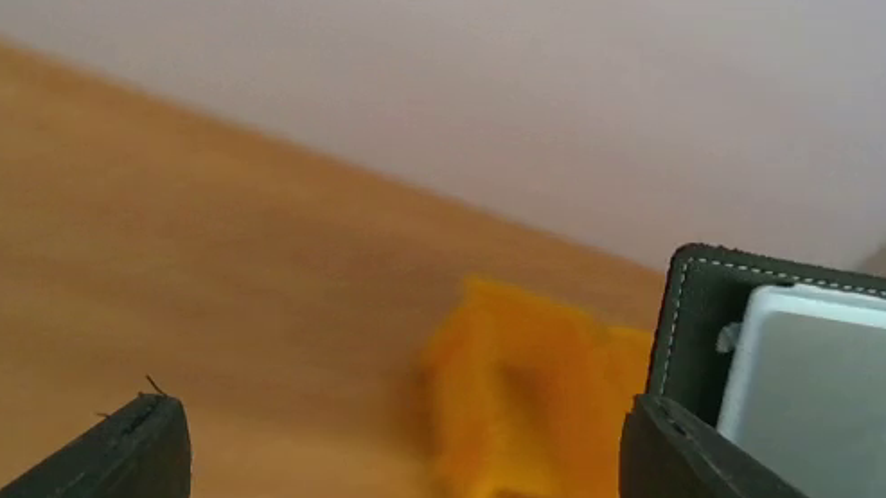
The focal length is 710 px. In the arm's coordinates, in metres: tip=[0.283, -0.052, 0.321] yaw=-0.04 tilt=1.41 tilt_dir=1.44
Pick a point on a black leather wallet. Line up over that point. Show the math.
Black leather wallet: pixel (712, 281)
Spot straight below the gripper: below the image
Error right in the image ≈ 0.081 m
Error up in the image ≈ 0.066 m
Image right, in the arm's axes = (cos(yaw), sin(yaw)) = (cos(-0.04), sin(-0.04)) = (0.999, -0.040)
Image up, in the arm's axes = (-sin(yaw), cos(yaw)) = (0.040, 0.999)
Move = error right * image right + error up * image up = 0.081 * (0.999, -0.040) + 0.066 * (0.040, 0.999) = (0.084, 0.063) m
New position = tip + move = (0.283, -0.052) + (0.084, 0.063) = (0.367, 0.011) m
Distance to move = sqrt(0.084^2 + 0.063^2) = 0.105 m
Lined up to begin with (within 0.02 m)? 0.105 >= 0.02, so no
